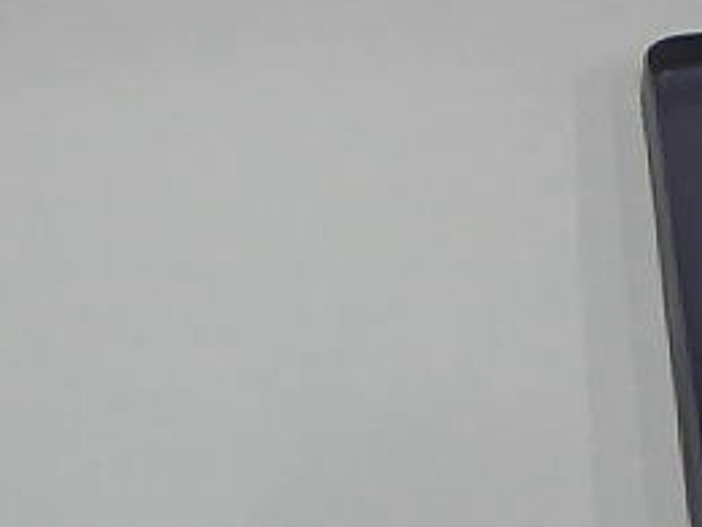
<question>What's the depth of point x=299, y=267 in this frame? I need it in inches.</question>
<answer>19.6 inches</answer>
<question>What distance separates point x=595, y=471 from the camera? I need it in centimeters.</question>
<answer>43.6 centimeters</answer>
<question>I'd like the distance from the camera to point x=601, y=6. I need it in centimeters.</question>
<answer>61.7 centimeters</answer>
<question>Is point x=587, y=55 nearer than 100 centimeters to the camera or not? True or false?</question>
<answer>True</answer>
